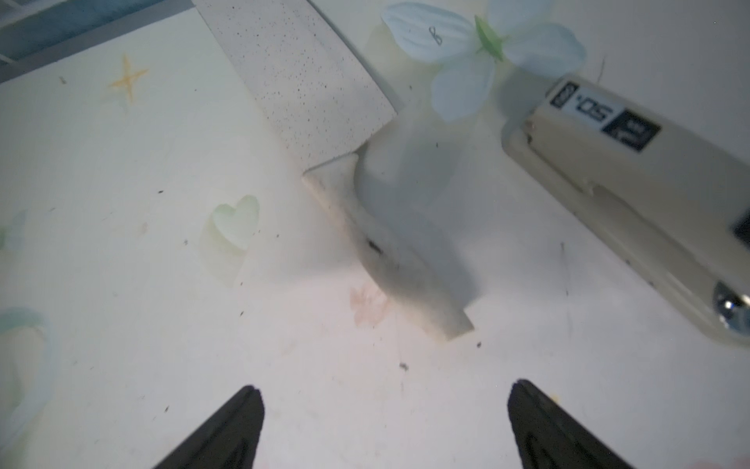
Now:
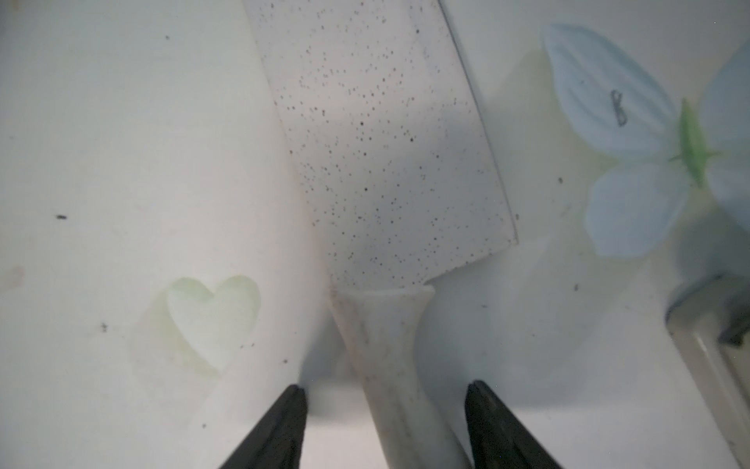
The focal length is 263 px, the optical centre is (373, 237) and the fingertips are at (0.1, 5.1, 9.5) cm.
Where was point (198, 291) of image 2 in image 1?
[227, 210]
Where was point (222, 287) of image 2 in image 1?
[239, 204]
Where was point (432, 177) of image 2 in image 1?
[341, 99]
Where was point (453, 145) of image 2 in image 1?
[347, 79]
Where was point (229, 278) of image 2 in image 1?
[242, 198]
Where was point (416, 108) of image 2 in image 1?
[323, 70]
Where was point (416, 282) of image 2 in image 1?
[346, 154]
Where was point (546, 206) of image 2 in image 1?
[406, 104]
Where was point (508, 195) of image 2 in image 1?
[386, 94]
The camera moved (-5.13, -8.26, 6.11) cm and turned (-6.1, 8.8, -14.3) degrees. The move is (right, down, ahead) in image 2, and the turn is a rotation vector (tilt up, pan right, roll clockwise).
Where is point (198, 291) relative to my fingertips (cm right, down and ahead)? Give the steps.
Match in image 1: (227, 210)
Lens distortion: small
Corrected for the turn = (227, 210) rotated by (6.1, -8.8, 14.3) degrees = (181, 131)
Parallax in y = 131 - 291 = -160 px
Pixels from centre = 131 - 237 = -106 px
Depth = (focal length * move down - pixels from centre * move ahead) / parallax = (263 * (-8.26) - (-106) * 6.11) / (-160) = (-2172.38 - (-647.66)) / (-160) = -1524.72 / (-160) = 9.5 cm
Right of the camera ≈ -6.4 cm
Down from the camera ≈ 1.8 cm
Offset = (right, down, depth) - fingertips = (-6.4, 1.8, 9.5) - (0.1, 5.1, 9.5) = (-6.5, -3.3, 0.0) cm
Between the fingers? no
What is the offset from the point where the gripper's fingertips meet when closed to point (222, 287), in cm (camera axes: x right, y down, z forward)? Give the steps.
Match in image 1: (239, 204)
Lens distortion: small
Corrected for the turn = (239, 204) rotated by (6.1, -8.8, 14.3) degrees = (197, 129)
Parallax in y = 129 - 287 = -158 px
Pixels from centre = 129 - 237 = -108 px
Depth = (focal length * move down - pixels from centre * move ahead) / parallax = (263 * (-8.26) - (-108) * 6.11) / (-158) = (-2172.38 - (-659.88)) / (-158) = -1512.5 / (-158) = 9.6 cm
Right of the camera = (x - centre x) * depth / focal length = (222 - 373) * 9.6 / 263 = -5.5 cm
Down from the camera = (y - centre y) * depth / focal length = (287 - 237) * 9.6 / 263 = 1.8 cm
Offset = (right, down, depth) - fingertips = (-5.5, 1.8, 9.6) - (0.1, 5.1, 9.5) = (-5.6, -3.3, 0.1) cm
Between the fingers? no
